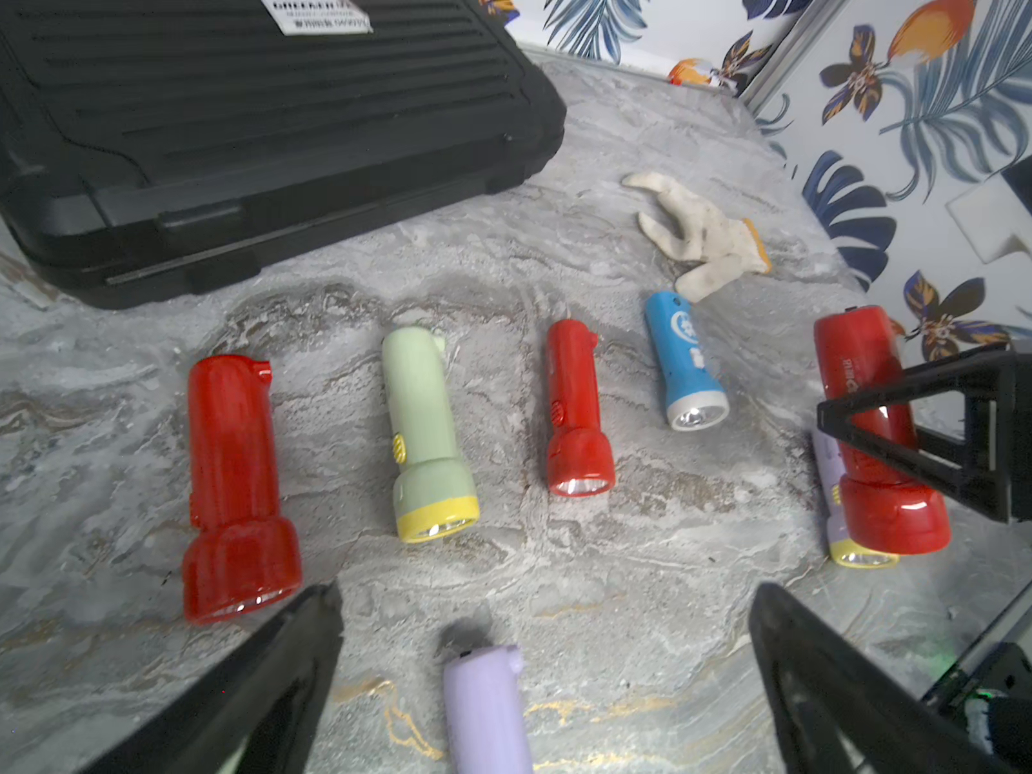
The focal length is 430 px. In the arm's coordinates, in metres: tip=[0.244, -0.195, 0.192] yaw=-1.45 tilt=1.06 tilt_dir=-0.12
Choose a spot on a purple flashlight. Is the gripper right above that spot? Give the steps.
Purple flashlight: pixel (482, 704)
Where the gripper would land: (420, 630)
Offset right in the image ≈ 0.029 m
Offset up in the image ≈ -0.030 m
Image right, in the arm's axes = (cos(yaw), sin(yaw)) = (cos(-1.45), sin(-1.45)) = (0.121, -0.993)
Image up, in the arm's axes = (-sin(yaw), cos(yaw)) = (0.993, 0.121)
Move = offset right · image right + offset up · image up = 0.029 · (0.121, -0.993) + (-0.030) · (0.993, 0.121) = (-0.026, -0.032) m
Target = tip + move = (0.244, -0.195) + (-0.026, -0.032) = (0.218, -0.227) m
Length of the move = √((-0.026)² + (-0.032)²) = 0.041 m
Lined up (within 0.02 m)? 0.041 ≥ 0.02, so no
